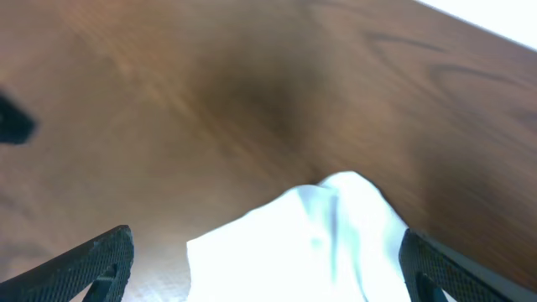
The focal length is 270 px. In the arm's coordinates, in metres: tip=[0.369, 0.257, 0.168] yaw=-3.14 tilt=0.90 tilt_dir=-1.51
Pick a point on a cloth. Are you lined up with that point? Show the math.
Cloth: at (308, 250)
Going straight down, the gripper lands at: (280, 272)
Offset right in the image ≈ 0.027 m
Offset up in the image ≈ 0.020 m
Image right, in the arm's axes = (cos(yaw), sin(yaw)) = (cos(-3.14), sin(-3.14)) = (-1.000, -0.002)
Image up, in the arm's axes = (-sin(yaw), cos(yaw)) = (0.002, -1.000)
Move = offset right × image right + offset up × image up = 0.027 × (-1.000, -0.002) + 0.020 × (0.002, -1.000) = (-0.027, -0.020) m
Goal = tip + move = (0.369, 0.257) + (-0.027, -0.020) = (0.342, 0.237) m
Length of the move = √((-0.027)² + (-0.020)²) = 0.034 m
Lined up (within 0.02 m)? 0.034 ≥ 0.02, so no
